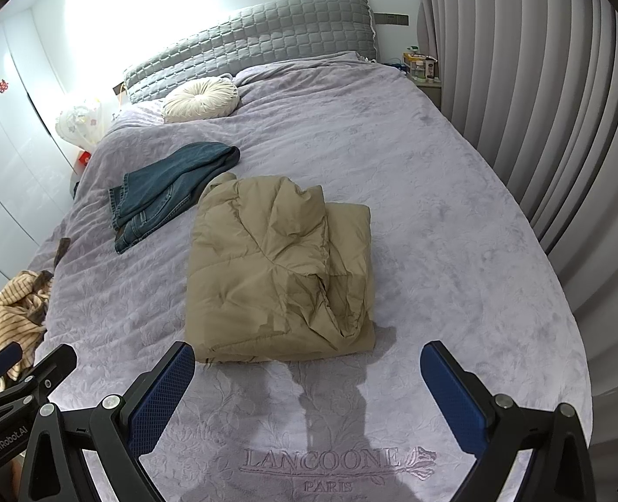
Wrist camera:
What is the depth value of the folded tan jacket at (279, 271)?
0.359 m
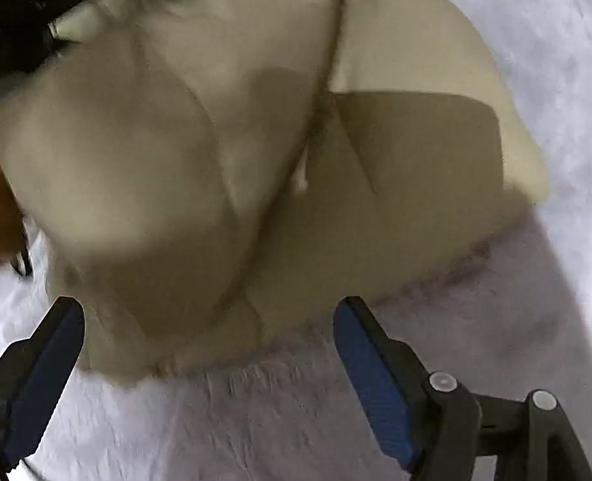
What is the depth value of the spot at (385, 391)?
0.088 m
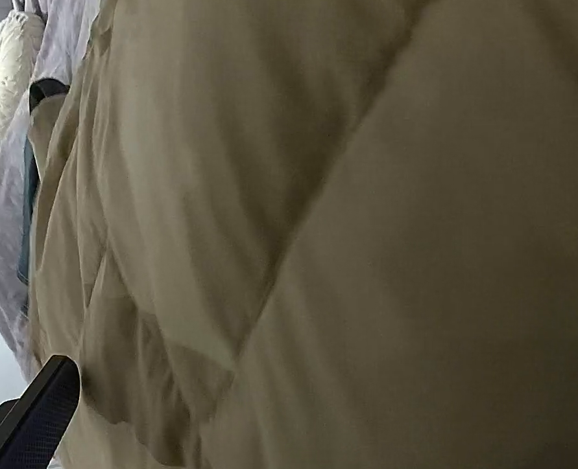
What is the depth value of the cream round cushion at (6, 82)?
0.697 m
